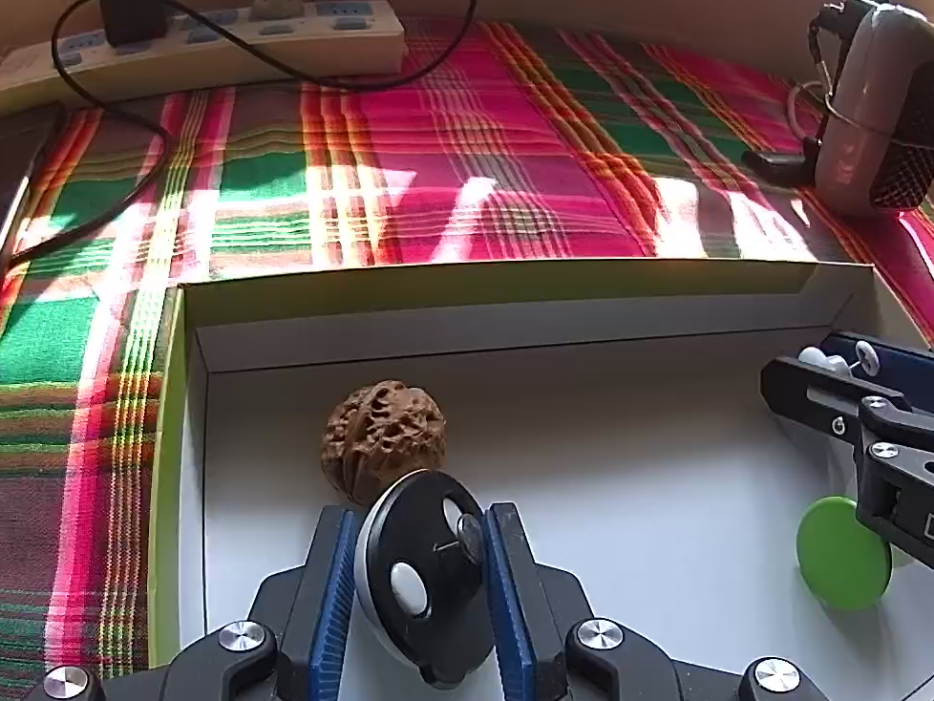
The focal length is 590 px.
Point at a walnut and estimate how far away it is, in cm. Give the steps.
Location: (382, 426)
Edge pixels: (323, 470), (438, 406)
Size in the image = √((438 − 323)² + (470 − 406)²) = 132 px
Actual size ≈ 3.0 cm
Distance from the camera = focal length × actual size ÷ size in the image = 590 × 3.0 ÷ 132 = 13.4 cm
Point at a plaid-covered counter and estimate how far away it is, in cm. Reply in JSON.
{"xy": [416, 172], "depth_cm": 23.2}
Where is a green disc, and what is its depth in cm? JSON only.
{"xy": [842, 555], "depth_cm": 12.1}
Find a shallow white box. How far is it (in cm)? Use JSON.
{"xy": [607, 353], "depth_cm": 17.7}
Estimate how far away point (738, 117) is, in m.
0.336
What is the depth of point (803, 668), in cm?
11.8
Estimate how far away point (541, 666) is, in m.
0.071
